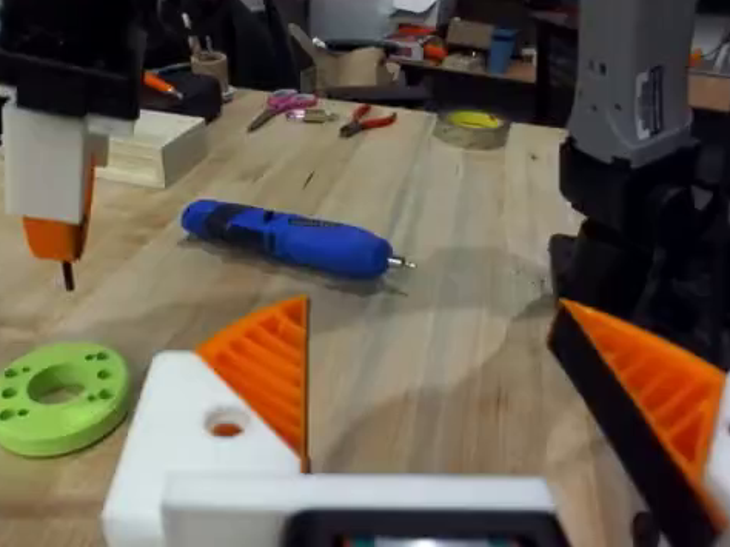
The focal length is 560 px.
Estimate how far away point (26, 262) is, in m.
0.515
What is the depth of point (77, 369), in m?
0.377
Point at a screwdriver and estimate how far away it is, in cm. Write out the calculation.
Pixel: (288, 242)
Edges: (183, 215), (411, 266)
Span in the image = sqrt((411 - 183)^2 + (266 - 215)^2) = 234 px
Actual span ≈ 22.3 cm
Depth = focal length * actual span / span in the image = 560 * 22.3 / 234 = 53.4 cm
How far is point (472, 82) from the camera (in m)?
1.952
